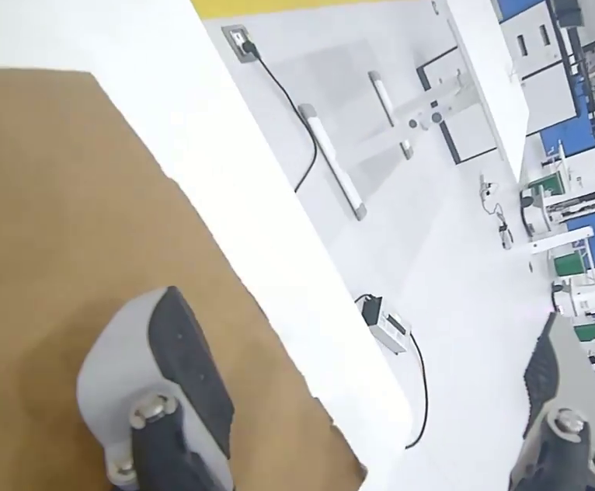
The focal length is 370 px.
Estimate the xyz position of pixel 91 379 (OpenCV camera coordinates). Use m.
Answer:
(-0.047, 0.030, 0.088)

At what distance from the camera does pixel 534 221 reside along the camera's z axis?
399.1 cm

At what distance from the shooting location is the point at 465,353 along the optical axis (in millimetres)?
2003

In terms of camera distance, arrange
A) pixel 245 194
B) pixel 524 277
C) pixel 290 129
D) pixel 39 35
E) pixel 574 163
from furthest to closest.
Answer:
pixel 574 163 → pixel 524 277 → pixel 290 129 → pixel 245 194 → pixel 39 35

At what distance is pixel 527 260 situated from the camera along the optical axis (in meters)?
3.612

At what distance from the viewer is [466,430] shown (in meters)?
1.765

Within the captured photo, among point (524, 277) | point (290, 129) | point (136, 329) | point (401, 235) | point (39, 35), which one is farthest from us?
point (524, 277)

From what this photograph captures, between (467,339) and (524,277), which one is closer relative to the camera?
(467,339)

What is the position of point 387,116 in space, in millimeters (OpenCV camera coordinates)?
(484, -690, 2035)

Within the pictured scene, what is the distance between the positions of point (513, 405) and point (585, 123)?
3761mm

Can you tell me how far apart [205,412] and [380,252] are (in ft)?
5.233

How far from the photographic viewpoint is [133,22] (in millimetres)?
348

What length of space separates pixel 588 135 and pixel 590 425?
216.51 inches

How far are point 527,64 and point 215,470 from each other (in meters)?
2.888

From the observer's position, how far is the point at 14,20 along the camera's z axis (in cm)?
28.1

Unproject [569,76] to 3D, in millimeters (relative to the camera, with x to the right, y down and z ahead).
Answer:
(1683, -1084, 2172)

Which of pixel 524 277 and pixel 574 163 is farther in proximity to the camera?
pixel 574 163

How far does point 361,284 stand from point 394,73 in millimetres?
1443

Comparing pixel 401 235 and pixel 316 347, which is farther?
pixel 401 235

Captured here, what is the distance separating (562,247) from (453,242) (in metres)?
3.458

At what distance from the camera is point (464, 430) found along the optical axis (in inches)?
69.05

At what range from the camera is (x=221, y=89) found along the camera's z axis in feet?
1.313

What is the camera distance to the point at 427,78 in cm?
257.9
